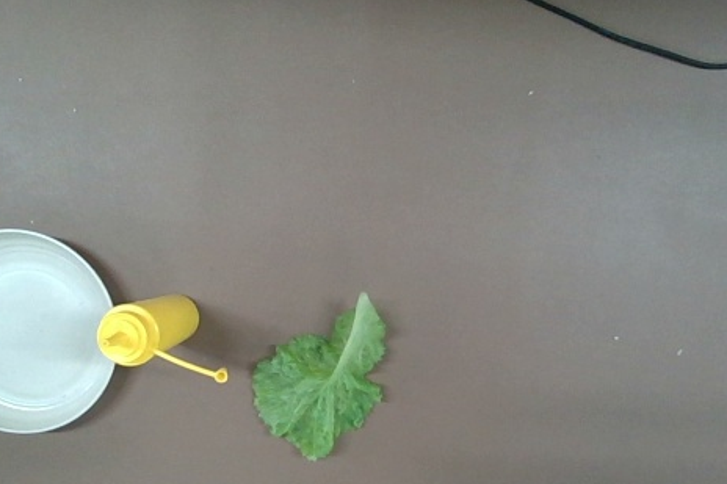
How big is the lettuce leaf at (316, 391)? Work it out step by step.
True size: about 14.3 cm
Endpoints: (266, 425), (386, 345)
Size in pixels = sqrt((386 - 266)^2 + (425 - 345)^2) = 144 px
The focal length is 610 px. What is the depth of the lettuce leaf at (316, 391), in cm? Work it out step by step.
Distance = focal length * true size / size in pixels = 610 * 14.3 / 144 = 60.6 cm
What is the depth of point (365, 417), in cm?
60.9
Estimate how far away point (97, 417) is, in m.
0.614
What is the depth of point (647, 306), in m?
0.590
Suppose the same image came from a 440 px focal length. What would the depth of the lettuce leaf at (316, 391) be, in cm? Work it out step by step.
Distance = focal length * true size / size in pixels = 440 * 14.3 / 144 = 43.7 cm
